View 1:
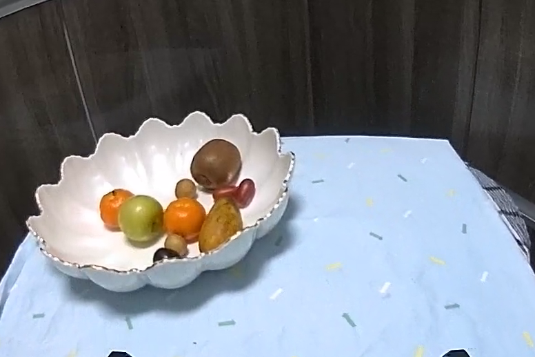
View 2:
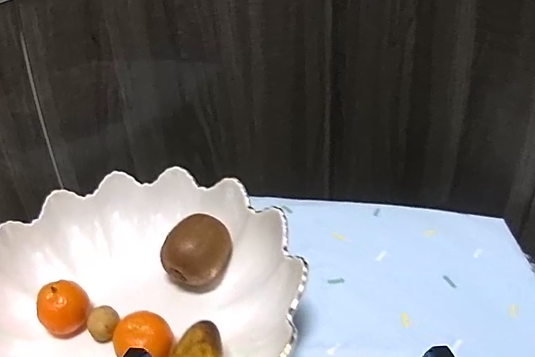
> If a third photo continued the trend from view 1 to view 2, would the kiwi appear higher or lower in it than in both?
lower
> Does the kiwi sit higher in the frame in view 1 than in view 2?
yes
